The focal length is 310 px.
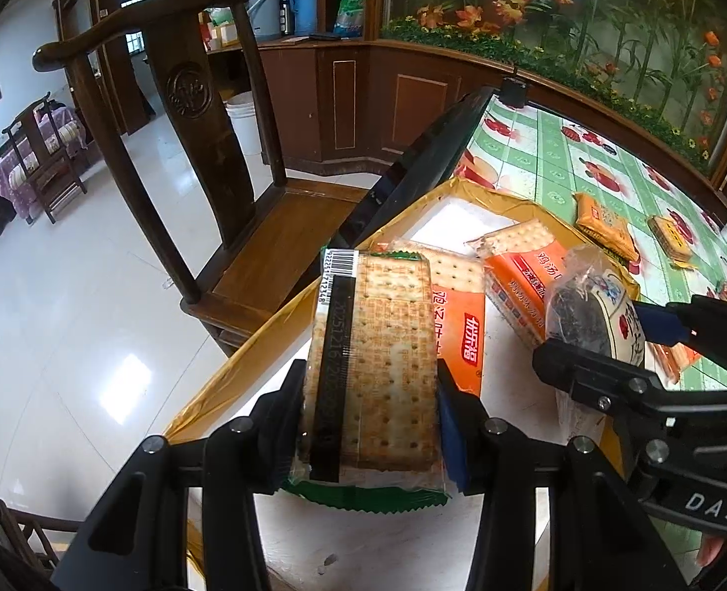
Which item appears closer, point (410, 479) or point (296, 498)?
point (410, 479)

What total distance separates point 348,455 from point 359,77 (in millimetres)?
1450

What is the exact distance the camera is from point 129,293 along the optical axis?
3.532 ft

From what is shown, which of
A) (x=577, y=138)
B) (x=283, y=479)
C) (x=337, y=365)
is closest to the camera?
(x=283, y=479)

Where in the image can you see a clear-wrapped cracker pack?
[373, 360]

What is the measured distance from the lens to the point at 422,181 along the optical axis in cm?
27.3

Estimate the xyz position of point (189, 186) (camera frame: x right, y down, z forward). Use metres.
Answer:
(-1.047, -0.649, 1.543)

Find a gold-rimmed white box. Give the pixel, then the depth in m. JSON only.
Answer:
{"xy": [251, 360], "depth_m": 0.130}

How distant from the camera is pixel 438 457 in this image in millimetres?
85

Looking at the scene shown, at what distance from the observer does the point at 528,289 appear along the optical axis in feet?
0.514

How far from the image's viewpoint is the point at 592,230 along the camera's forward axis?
233 millimetres

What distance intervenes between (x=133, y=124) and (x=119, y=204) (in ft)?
5.208

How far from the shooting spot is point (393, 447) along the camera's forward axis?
0.086 meters

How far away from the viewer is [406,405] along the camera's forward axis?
0.094m

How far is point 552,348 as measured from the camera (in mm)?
96

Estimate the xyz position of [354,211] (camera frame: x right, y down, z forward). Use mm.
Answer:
(-8, -77, 273)

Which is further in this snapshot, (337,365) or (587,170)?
(587,170)

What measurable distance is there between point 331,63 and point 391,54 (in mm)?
259

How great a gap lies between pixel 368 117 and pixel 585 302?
1.485m

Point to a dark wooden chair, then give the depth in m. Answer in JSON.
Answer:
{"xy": [220, 171], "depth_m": 0.465}
